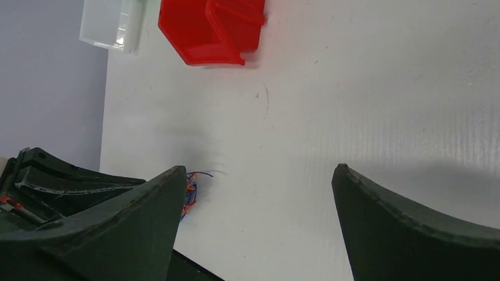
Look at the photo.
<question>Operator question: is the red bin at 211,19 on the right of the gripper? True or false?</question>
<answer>False</answer>
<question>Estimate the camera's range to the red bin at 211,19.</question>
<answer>Looks like 0.287 m.</answer>
